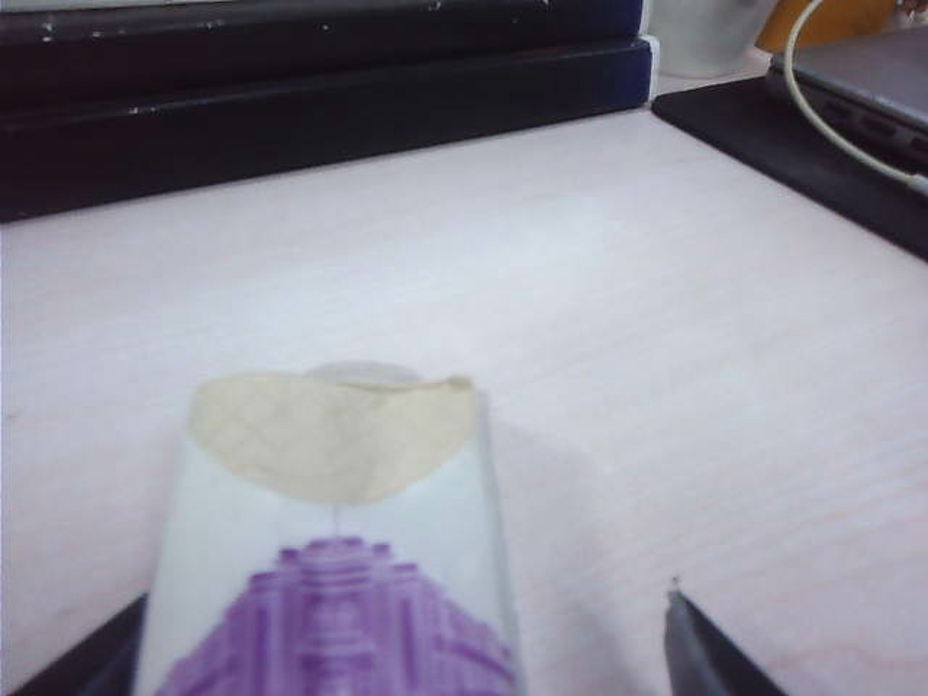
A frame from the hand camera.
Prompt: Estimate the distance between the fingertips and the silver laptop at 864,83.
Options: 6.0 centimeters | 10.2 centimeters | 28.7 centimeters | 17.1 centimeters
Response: 28.7 centimeters

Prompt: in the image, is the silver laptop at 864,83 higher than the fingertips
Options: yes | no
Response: yes

